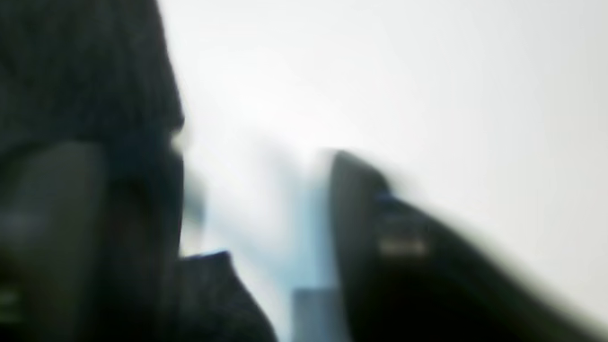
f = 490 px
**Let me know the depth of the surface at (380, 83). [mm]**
About 163 millimeters

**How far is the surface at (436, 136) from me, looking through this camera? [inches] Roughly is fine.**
About 6 inches

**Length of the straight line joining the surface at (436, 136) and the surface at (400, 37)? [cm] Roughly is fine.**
About 3 centimeters

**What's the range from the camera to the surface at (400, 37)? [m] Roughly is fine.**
About 0.17 meters

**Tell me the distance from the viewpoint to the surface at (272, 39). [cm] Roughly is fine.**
About 16 centimeters

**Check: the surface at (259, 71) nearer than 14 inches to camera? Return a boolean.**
True

